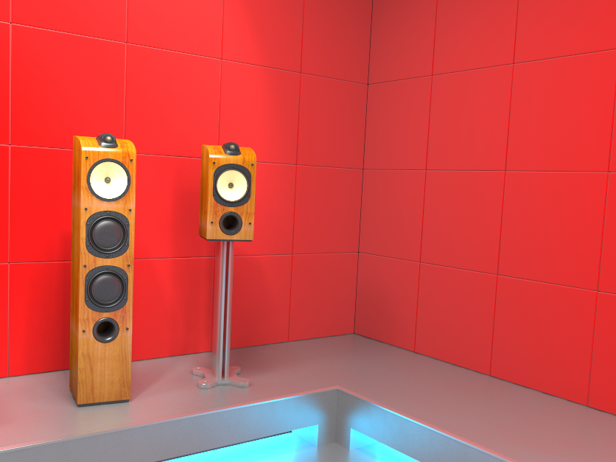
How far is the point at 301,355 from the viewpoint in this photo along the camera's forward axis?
3.42 m

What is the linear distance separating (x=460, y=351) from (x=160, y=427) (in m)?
1.66

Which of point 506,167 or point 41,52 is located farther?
point 506,167

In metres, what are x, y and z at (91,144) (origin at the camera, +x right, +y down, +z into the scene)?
(-0.81, -0.33, 2.43)

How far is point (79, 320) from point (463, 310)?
6.19 feet

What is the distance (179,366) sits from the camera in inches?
122

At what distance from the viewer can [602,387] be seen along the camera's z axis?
9.09 feet

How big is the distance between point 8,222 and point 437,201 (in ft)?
6.88

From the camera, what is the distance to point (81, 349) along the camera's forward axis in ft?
8.04

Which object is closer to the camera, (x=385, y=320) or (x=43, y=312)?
(x=43, y=312)

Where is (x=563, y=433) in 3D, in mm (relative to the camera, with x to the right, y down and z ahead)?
(963, 765, 2483)

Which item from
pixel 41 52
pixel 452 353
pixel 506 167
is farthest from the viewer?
pixel 452 353

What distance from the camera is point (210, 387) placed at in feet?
9.13

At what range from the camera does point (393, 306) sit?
3741 millimetres

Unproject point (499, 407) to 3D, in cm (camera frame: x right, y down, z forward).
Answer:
(80, 74, 274)

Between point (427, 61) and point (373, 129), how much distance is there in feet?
1.70

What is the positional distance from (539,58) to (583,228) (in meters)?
0.80

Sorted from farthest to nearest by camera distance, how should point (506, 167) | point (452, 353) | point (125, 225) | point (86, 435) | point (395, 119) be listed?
point (395, 119)
point (452, 353)
point (506, 167)
point (125, 225)
point (86, 435)

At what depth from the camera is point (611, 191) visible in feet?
9.00

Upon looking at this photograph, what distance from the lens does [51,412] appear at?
240 cm

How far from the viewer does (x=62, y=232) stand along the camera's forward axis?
9.43 ft

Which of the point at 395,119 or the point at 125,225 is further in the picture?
the point at 395,119

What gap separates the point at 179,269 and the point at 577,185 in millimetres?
1883
